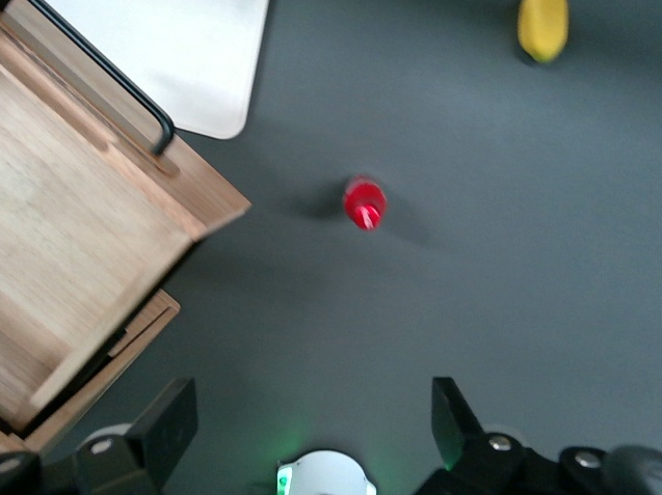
Q: how far between the drawer at (82, 236) and the spot at (526, 198)
A: Approximately 56.8 centimeters.
Q: how far between the spot at (47, 153) and the spot at (644, 46)
A: Approximately 71.3 centimeters.
Q: how far between the spot at (584, 253) and the spot at (331, 365)
A: Approximately 44.6 centimeters.
Q: how far between the spot at (102, 22) and the spot at (486, 163)
A: Approximately 57.3 centimeters.
